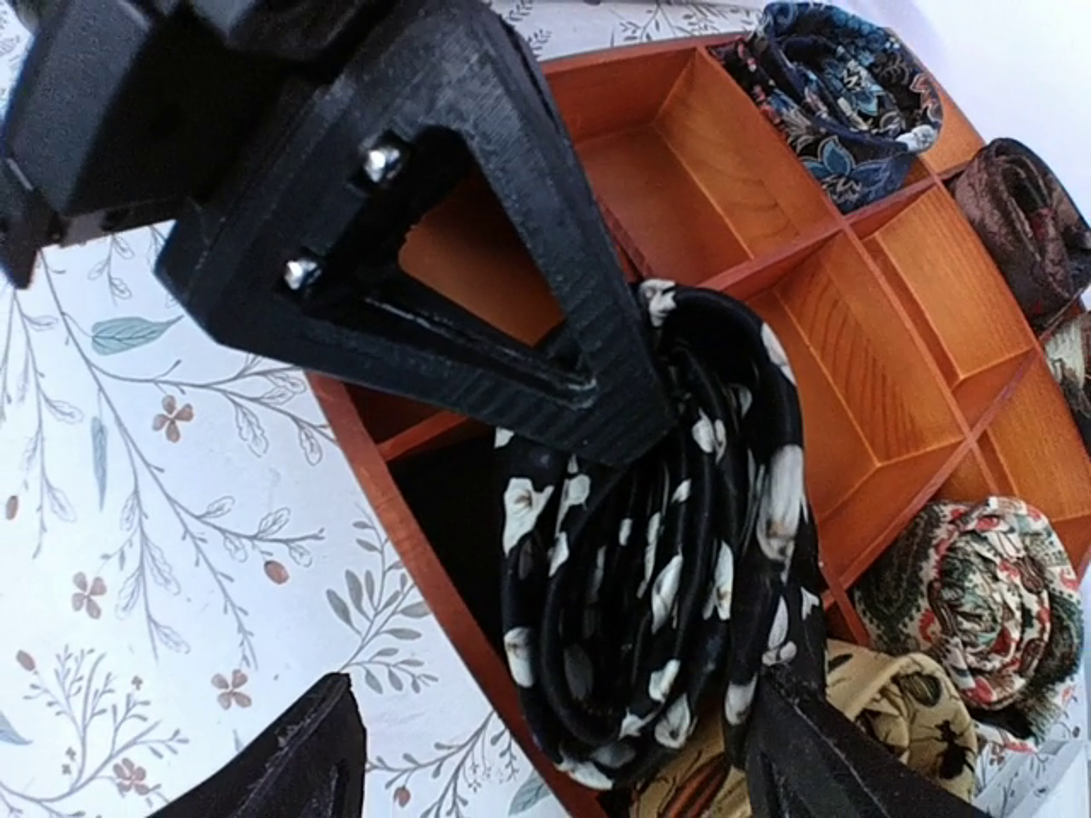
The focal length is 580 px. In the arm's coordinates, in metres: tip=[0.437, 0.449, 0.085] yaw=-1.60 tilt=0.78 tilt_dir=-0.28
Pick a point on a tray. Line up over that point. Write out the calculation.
Tray: at (682, 154)
Where the gripper would land: (553, 700)
Error right in the image ≈ 0.073 m
Error up in the image ≈ 0.185 m
Image right, in the arm's axes = (cos(yaw), sin(yaw)) = (cos(-1.60), sin(-1.60)) = (-0.029, -1.000)
Image up, in the arm's axes = (-sin(yaw), cos(yaw)) = (1.000, -0.029)
Move = error right * image right + error up * image up = 0.073 * (-0.029, -1.000) + 0.185 * (1.000, -0.029) = (0.183, -0.078) m
Goal = tip + move = (0.437, 0.449) + (0.183, -0.078) = (0.620, 0.371) m
Length of the move = sqrt(0.183^2 + (-0.078)^2) = 0.199 m
Lined up already (within 0.02 m)? 0.199 >= 0.02, so no
